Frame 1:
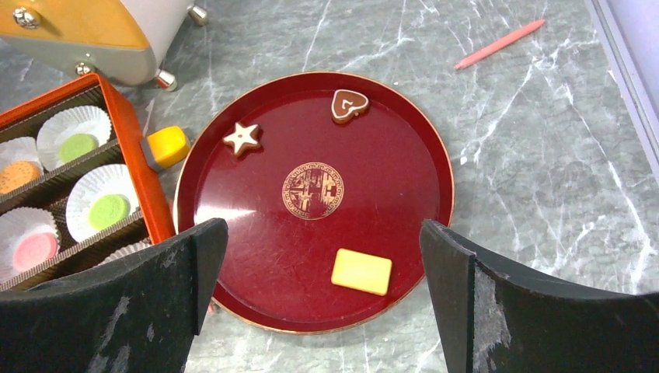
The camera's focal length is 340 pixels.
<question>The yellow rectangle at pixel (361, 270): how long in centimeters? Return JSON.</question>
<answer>{"estimate_cm": 5.7}</answer>
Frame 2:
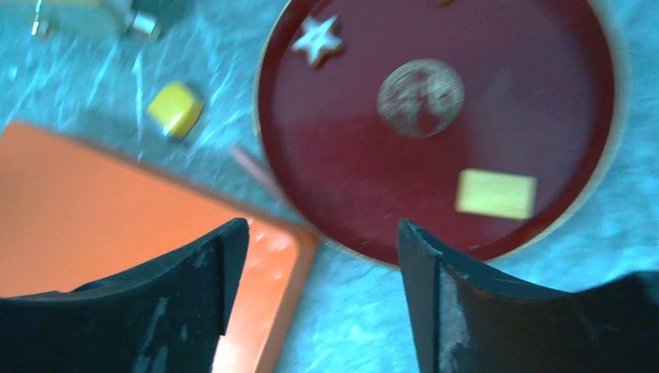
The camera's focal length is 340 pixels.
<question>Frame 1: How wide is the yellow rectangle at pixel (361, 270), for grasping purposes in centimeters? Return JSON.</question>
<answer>{"estimate_cm": 3.5}</answer>
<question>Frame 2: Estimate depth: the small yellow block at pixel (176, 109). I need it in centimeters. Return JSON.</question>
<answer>{"estimate_cm": 33.7}</answer>
